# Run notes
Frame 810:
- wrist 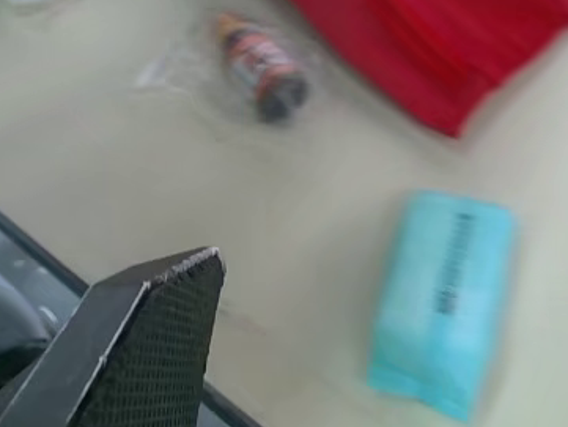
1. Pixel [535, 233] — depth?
Pixel [535, 233] appears at a camera distance of 25.7cm.
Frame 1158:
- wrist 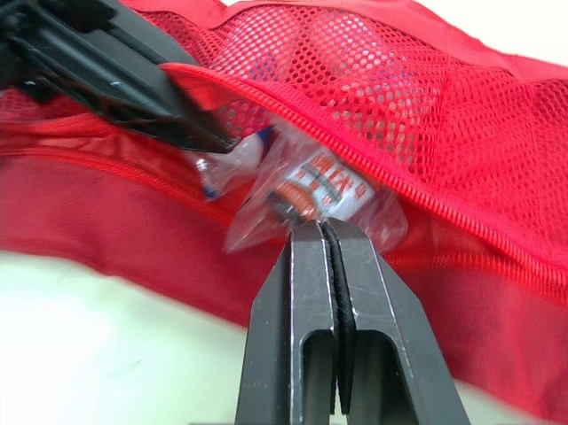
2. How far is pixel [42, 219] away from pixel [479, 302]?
A straight line from pixel [42, 219] to pixel [479, 302] would be 15.2cm long.
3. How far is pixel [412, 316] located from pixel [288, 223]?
The real-world distance between pixel [412, 316] and pixel [288, 223] is approximately 6.2cm.
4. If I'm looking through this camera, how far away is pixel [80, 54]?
Pixel [80, 54] sits 10.8cm from the camera.
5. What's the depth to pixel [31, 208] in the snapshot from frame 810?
The z-distance from the camera to pixel [31, 208] in the snapshot from frame 810 is 26.9cm.
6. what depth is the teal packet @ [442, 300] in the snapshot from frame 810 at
Measured from the camera, the teal packet @ [442, 300] in the snapshot from frame 810 is 21.7cm away.
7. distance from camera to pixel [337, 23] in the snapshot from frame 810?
Pixel [337, 23] in the snapshot from frame 810 appears at a camera distance of 33.3cm.
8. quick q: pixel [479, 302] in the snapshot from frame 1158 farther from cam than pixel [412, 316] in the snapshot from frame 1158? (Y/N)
Y.
